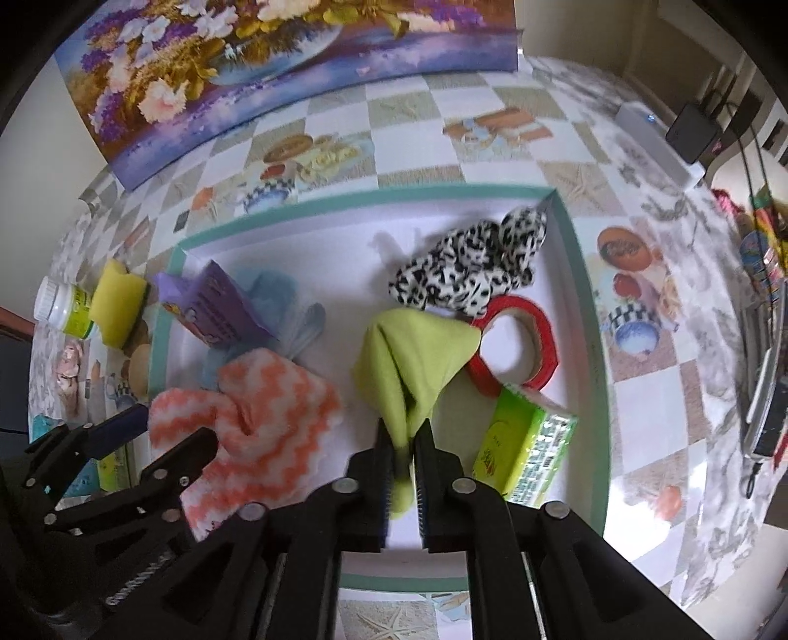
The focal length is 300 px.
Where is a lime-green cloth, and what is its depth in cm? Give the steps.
Location: (411, 352)
Edge pixels: (364, 340), (440, 392)
Apparent span = sqrt((440 - 364)**2 + (392 - 340)**2) = 92 px
True span ~ 3.6 cm
Distance from the camera = focal length * true span / apparent span = 300 * 3.6 / 92 = 11.7 cm
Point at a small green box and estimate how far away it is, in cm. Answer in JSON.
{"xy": [529, 434], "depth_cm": 10.2}
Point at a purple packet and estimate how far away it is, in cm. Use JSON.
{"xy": [209, 305], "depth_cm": 13.7}
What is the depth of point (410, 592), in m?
0.119
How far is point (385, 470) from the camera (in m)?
0.087
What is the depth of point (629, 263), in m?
0.170
